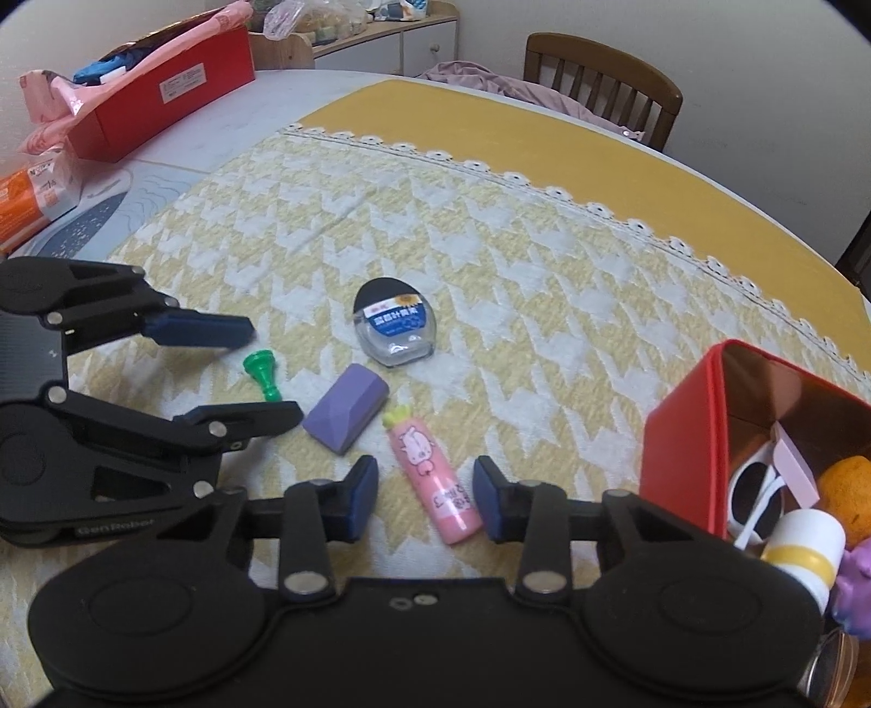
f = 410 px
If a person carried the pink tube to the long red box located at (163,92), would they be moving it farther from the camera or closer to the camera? Farther.
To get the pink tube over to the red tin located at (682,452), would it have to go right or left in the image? Right.
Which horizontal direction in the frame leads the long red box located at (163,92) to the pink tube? Right.
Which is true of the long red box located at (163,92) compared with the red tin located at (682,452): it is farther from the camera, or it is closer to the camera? Farther.
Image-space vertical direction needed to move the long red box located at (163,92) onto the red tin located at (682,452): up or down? Down.
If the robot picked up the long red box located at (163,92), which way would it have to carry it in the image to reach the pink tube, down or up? Down.
